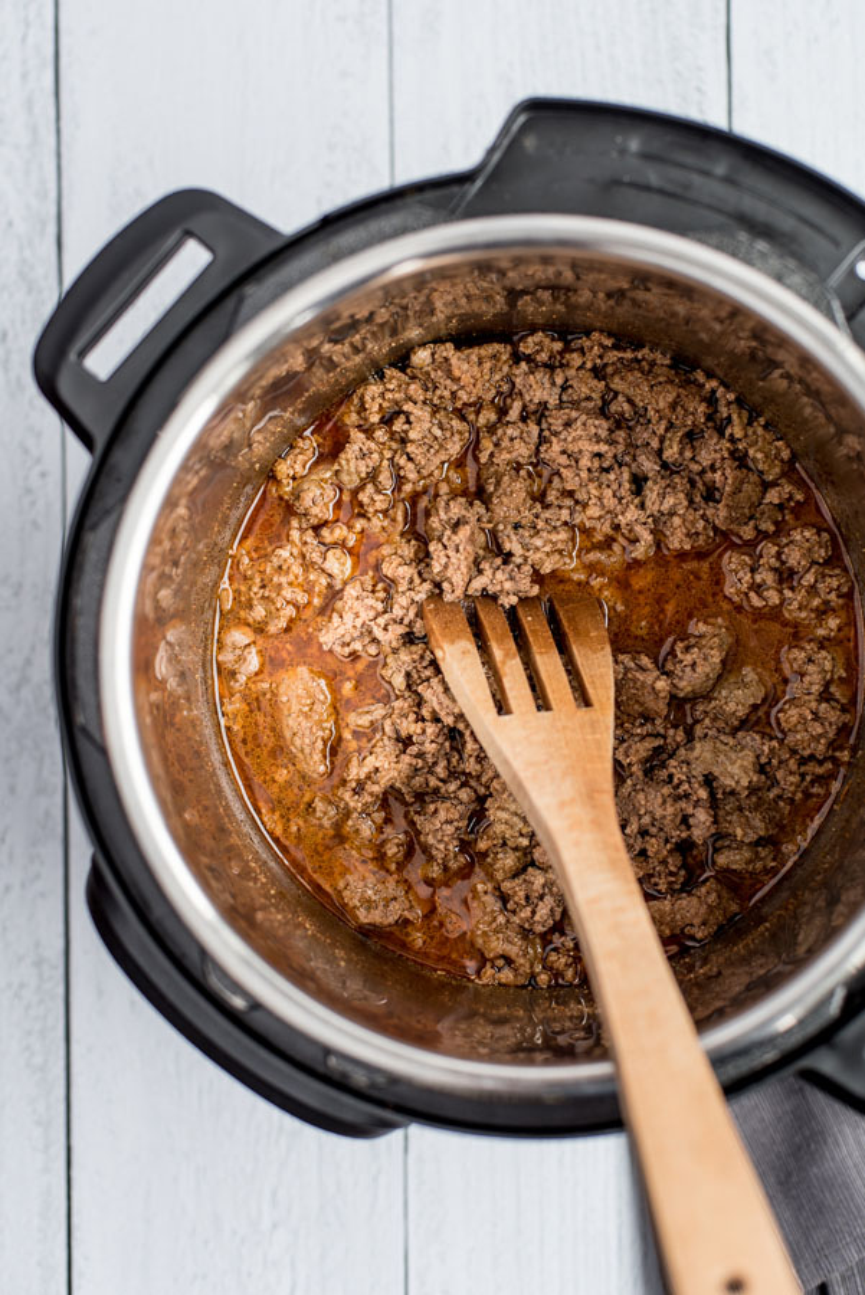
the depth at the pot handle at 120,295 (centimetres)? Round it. About 48 cm
